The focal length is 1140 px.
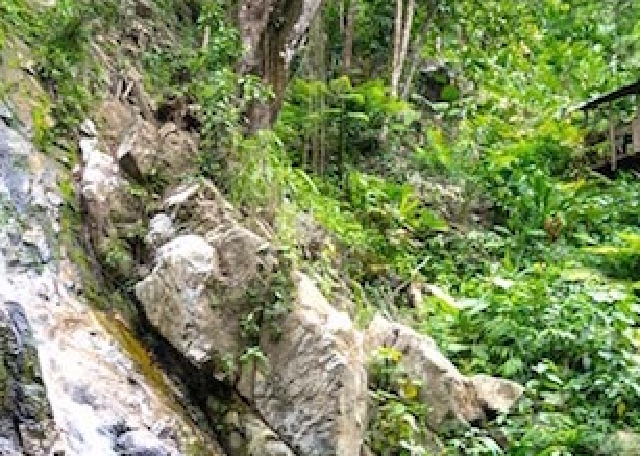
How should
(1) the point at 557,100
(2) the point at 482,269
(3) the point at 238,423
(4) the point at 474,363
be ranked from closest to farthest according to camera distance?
(3) the point at 238,423 → (4) the point at 474,363 → (2) the point at 482,269 → (1) the point at 557,100

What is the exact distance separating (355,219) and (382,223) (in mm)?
729

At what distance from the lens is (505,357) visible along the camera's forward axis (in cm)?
1442

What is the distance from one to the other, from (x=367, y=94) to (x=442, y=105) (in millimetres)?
3917

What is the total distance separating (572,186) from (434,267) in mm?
4258

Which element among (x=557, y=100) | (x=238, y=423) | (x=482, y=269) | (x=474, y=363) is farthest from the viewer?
(x=557, y=100)

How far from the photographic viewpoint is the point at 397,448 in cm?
1257

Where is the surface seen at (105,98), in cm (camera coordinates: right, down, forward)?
(-301, -181, 1575)

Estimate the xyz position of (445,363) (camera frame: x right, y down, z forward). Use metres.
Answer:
(1.43, 1.56, 13.57)

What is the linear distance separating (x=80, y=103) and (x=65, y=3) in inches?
73.3

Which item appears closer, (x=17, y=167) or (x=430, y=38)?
(x=17, y=167)

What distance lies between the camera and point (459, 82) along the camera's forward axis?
2685 centimetres

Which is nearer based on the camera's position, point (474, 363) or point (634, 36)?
point (474, 363)

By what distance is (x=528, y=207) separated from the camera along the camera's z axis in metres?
20.3

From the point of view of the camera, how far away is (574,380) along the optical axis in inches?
543

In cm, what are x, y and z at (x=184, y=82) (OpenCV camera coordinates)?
(-204, -220, 1702)

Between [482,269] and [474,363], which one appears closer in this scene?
[474,363]

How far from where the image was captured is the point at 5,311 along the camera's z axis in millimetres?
10639

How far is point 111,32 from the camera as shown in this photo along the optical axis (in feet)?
56.7

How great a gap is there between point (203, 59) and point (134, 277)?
3.63 m

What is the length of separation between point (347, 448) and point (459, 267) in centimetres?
727

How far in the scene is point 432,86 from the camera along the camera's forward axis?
1070 inches

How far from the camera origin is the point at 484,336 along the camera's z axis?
49.1 feet
